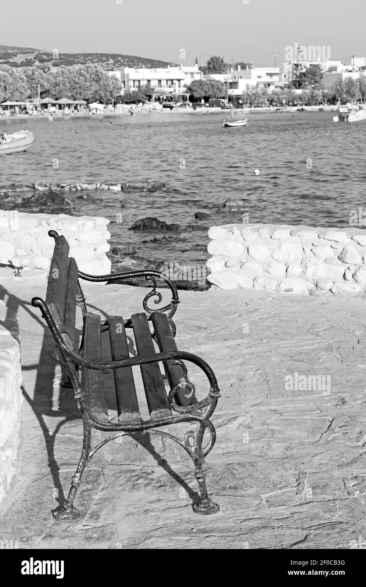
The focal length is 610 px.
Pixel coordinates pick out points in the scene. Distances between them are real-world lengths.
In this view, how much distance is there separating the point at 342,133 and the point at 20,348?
67.3 metres

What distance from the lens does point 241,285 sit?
23.0ft

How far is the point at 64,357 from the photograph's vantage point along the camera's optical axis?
123 inches

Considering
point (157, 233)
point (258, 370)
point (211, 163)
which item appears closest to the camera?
point (258, 370)

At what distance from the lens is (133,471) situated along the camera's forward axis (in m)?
3.39

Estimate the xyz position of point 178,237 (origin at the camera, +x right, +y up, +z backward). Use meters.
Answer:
(-0.11, 1.60, -17.31)

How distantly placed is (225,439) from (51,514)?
1178mm

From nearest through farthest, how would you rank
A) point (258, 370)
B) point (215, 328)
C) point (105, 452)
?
point (105, 452), point (258, 370), point (215, 328)

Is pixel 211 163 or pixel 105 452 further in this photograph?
pixel 211 163

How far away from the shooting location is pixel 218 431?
382 cm

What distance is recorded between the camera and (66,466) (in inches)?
136

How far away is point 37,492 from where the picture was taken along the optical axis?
10.5 feet

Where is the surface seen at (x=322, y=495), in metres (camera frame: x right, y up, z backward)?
(0.72, -1.05, -3.16)

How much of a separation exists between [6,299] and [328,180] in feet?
84.5

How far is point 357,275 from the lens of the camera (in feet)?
21.4

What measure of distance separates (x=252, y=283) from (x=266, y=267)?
0.25 m

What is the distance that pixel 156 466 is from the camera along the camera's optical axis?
3465 mm

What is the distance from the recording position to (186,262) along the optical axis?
561 inches

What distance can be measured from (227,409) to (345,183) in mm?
26751

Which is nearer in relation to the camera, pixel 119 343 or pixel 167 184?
pixel 119 343

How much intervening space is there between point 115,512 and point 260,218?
18116 millimetres

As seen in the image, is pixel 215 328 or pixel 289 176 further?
pixel 289 176

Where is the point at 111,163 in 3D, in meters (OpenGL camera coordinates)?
(-4.70, 8.55, -39.81)
